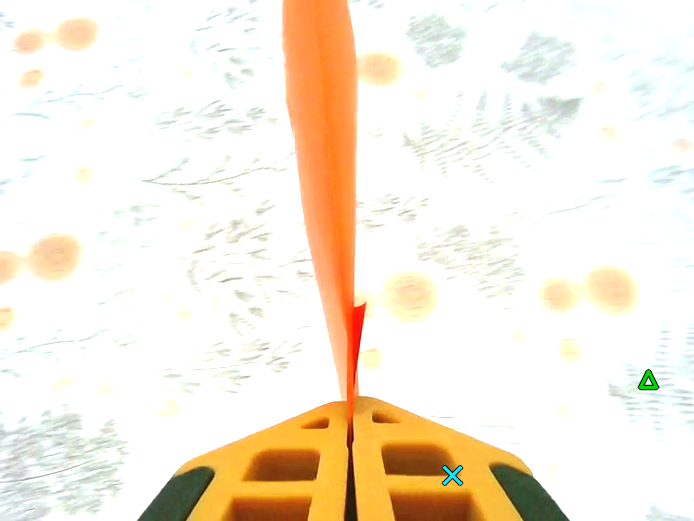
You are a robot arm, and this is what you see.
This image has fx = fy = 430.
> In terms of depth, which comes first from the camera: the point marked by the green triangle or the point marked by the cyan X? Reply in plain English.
The point marked by the cyan X is closer to the camera.
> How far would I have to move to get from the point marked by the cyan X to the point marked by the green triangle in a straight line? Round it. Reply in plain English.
My estimate is 30cm.
